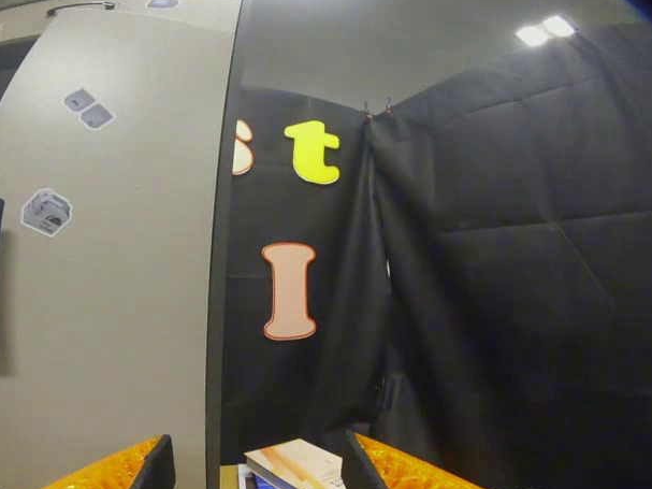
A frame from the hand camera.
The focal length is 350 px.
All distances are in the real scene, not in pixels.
how far is it the spot at 289,199 to the spot at 83,106
Answer:
approximately 34.0 inches
How far would I have to move to get from the spot at 517,442 to the spot at 498,78 in a straight line?
Answer:
approximately 39.9 inches
Need depth of the spot at 74,308 from the camera.
Answer:
approximately 9.4 inches
camera to the spot at 498,78 longer than camera to the spot at 83,106? Answer yes or no.
Answer:
yes
